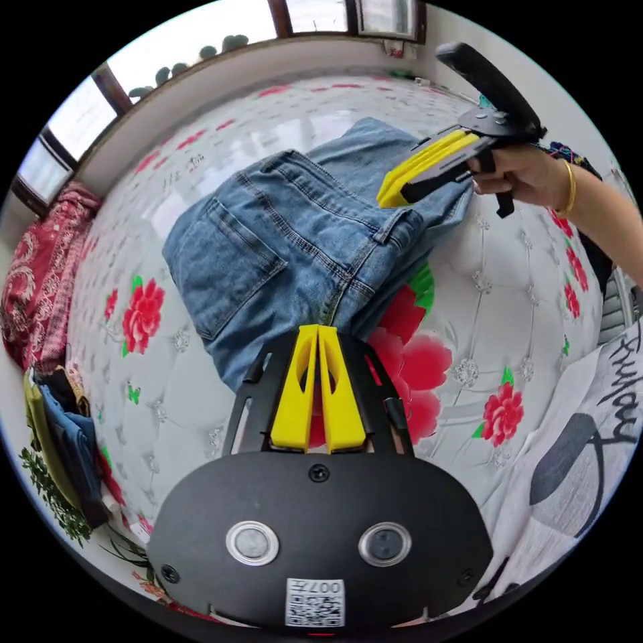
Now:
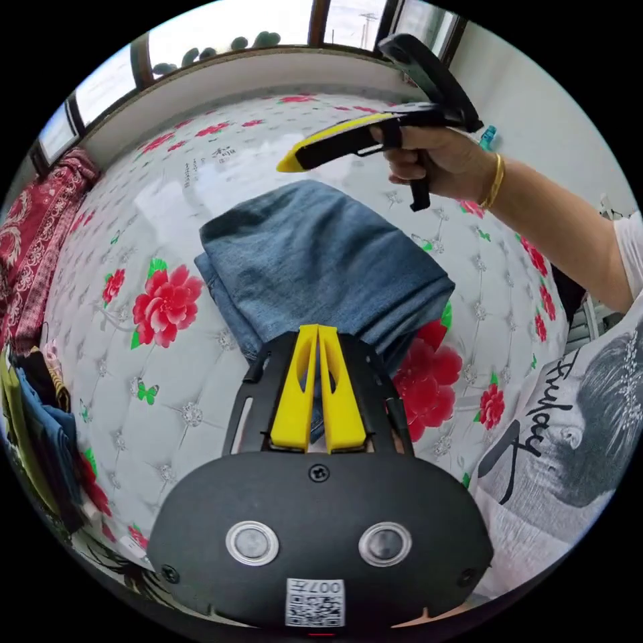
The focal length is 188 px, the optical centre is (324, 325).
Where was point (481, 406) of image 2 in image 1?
[483, 416]
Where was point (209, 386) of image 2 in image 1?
[170, 384]
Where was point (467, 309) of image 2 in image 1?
[460, 280]
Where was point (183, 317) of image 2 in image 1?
[153, 324]
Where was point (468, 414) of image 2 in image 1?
[462, 427]
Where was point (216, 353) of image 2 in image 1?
[173, 355]
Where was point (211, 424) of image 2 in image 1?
[174, 419]
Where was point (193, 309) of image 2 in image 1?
[159, 315]
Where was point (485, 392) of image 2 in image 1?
[492, 396]
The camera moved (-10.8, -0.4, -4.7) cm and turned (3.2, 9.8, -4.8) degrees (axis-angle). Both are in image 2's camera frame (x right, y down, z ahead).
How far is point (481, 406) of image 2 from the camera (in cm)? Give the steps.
Match in image 1: (483, 416)
Lens distortion: too large to triangulate
Estimated depth: about 22.4 cm
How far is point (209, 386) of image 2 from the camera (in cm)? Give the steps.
Match in image 1: (170, 384)
Lens distortion: too large to triangulate
Estimated depth: about 20.7 cm
